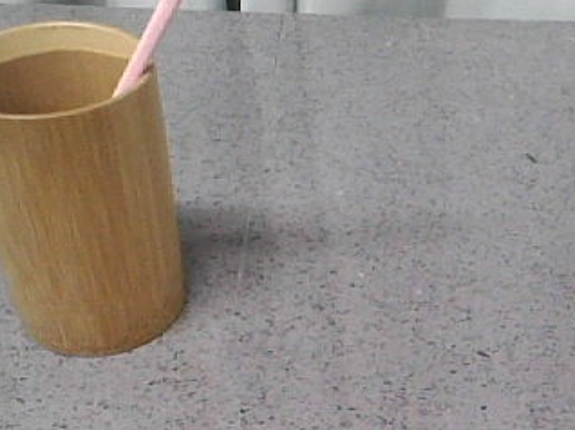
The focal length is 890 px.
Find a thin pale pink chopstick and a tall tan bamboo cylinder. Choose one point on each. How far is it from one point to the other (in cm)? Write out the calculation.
Thin pale pink chopstick: at (165, 2), depth ≈ 33.8 cm
Tall tan bamboo cylinder: at (69, 168), depth ≈ 34.0 cm
Offset across the image ≈ 7.3 cm
Depth offset = 34.0 − 33.8 = 0.2 cm
Distance = √(offset across the image² + depth offset²) = √(7.3² + 0.2²) = 7.3 cm
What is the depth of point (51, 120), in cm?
32.6
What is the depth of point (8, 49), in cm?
37.6
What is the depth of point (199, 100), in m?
0.586
